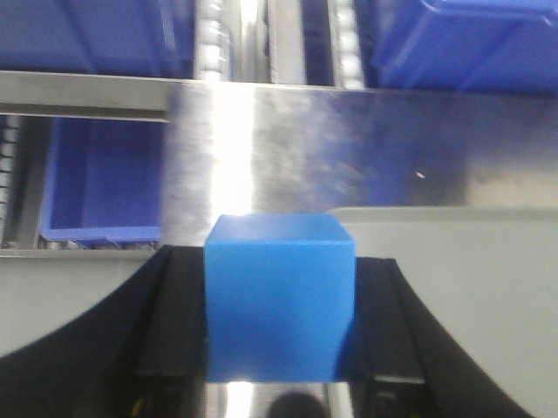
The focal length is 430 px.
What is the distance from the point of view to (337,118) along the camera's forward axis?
453 mm

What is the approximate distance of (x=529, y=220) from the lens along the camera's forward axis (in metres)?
0.426

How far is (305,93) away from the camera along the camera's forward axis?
46.2 centimetres

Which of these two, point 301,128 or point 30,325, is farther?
point 30,325

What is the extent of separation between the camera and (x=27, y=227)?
936 millimetres

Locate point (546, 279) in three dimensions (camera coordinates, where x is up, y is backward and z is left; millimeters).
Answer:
(-86, -402, -260)

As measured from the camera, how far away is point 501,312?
1.244 feet

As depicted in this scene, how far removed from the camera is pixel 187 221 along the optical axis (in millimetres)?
383

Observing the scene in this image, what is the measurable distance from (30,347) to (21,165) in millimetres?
1066

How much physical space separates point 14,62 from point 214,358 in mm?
458

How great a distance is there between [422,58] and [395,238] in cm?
19.3

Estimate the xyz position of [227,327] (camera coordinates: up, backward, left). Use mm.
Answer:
(-31, -97, 9)

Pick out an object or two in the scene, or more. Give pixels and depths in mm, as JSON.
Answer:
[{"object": "bright blue block", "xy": [279, 296], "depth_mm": 95}, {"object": "steel shelf", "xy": [261, 131], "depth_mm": 435}]

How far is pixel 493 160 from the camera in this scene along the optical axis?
45.6 cm

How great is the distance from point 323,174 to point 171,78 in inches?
7.70

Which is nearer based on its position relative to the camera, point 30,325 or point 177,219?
point 177,219

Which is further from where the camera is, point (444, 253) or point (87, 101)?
point (87, 101)

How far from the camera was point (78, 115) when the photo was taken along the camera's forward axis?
54.0 cm
